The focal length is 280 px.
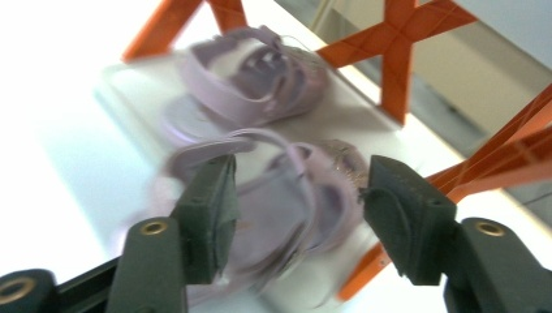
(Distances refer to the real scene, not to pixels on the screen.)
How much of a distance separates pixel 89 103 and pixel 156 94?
46mm

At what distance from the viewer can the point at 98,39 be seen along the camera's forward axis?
243 mm

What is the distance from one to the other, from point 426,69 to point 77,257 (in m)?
1.627

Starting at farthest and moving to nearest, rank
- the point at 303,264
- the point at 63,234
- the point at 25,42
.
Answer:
the point at 25,42, the point at 303,264, the point at 63,234

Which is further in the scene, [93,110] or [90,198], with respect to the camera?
[93,110]

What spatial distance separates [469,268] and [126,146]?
0.196 m

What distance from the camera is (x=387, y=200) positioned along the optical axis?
90 mm

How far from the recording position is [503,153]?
0.458ft

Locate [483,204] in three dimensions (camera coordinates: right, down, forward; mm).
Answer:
(234, 52, 313)

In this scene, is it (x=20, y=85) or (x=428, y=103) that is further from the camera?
(x=428, y=103)

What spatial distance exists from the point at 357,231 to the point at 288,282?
7.1 cm

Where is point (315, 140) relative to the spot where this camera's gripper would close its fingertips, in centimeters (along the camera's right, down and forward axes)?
(2.8, -2.4, 14.7)

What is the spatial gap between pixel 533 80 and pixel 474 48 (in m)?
0.255

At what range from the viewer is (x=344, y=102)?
31.7cm

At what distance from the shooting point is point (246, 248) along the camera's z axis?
0.151 m

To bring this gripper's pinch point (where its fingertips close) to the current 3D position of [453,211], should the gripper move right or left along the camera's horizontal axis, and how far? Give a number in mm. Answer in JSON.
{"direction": "right", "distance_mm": 36}

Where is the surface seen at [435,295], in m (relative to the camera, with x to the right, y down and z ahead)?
(0.123, 0.105, 0.214)

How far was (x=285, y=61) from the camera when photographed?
0.197m

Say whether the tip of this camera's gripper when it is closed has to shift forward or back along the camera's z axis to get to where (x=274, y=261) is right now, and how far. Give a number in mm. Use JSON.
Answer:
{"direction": "forward", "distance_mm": 35}

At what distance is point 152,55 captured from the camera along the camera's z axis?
0.238m

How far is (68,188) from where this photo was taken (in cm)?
16.2

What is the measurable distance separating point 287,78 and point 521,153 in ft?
0.434

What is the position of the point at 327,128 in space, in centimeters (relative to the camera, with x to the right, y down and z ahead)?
(5.1, -2.8, 27.6)

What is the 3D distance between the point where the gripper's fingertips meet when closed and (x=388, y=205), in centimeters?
3.6

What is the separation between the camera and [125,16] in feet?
0.909

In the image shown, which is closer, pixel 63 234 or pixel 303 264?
pixel 63 234

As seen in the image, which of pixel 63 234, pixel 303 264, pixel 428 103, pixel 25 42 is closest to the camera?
pixel 63 234
